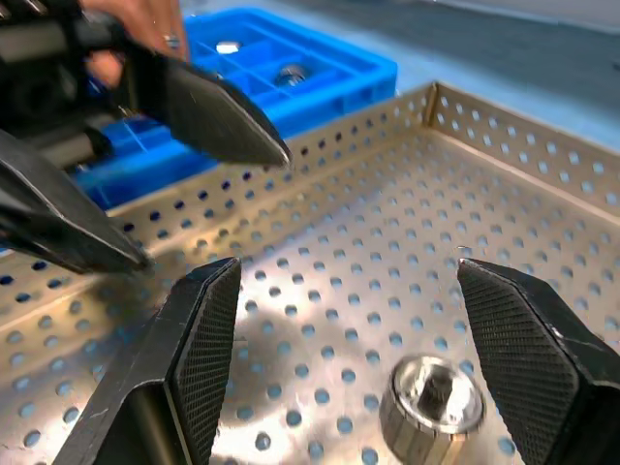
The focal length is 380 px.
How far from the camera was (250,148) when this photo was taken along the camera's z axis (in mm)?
124

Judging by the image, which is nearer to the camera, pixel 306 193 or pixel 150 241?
pixel 150 241

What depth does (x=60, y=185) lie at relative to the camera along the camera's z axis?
0.291 feet

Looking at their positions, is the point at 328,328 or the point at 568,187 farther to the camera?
the point at 568,187

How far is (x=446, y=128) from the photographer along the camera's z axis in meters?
0.304

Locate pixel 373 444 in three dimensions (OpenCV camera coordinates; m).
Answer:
(0.027, 0.082, 0.148)

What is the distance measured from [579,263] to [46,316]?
285 millimetres

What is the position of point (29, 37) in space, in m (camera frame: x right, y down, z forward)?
(-0.079, -0.057, 0.107)

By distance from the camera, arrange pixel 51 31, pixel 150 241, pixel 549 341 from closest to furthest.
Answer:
pixel 549 341 < pixel 51 31 < pixel 150 241

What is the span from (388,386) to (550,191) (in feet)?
0.632

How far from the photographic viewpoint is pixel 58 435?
0.492 feet

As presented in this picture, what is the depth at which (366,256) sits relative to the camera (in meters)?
0.219

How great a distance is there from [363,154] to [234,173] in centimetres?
10.9

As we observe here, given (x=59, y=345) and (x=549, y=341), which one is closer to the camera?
(x=549, y=341)

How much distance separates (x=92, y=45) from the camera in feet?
0.392

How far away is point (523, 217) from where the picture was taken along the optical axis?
237 millimetres

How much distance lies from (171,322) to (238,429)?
105 millimetres

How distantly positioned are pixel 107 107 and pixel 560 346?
0.483 feet

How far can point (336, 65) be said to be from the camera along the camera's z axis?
30.9 centimetres

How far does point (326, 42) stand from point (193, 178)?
18.8cm

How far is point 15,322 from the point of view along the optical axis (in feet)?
0.613

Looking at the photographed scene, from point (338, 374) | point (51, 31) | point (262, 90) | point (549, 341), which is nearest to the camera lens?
point (549, 341)

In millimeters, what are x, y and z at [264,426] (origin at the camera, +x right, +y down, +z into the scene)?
(-16, 78, 154)
